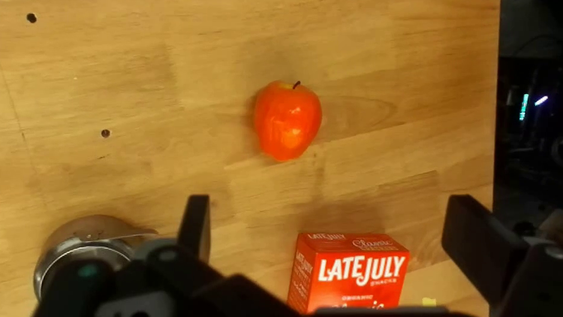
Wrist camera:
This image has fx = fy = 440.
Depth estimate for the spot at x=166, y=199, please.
20.0 in
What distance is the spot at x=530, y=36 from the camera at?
62.8 in
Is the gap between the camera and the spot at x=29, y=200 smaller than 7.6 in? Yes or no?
No
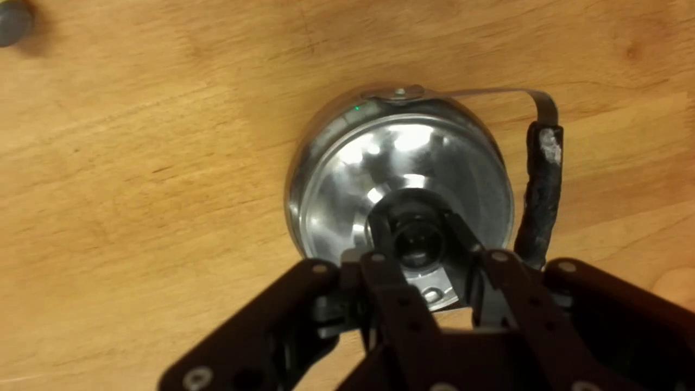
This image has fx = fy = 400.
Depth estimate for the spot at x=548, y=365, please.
3.0 in
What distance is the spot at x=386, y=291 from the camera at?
4.0 in
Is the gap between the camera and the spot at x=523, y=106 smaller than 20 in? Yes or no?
Yes
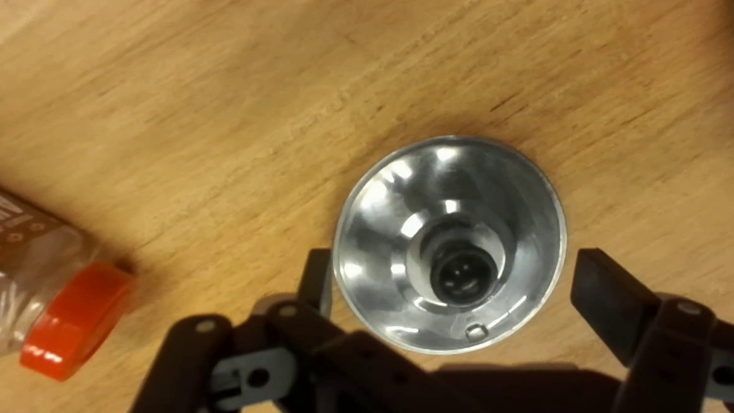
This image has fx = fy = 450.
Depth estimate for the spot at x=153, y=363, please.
3.7 in
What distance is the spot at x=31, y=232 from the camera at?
6.5 in
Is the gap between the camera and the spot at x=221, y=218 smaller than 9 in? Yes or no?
Yes
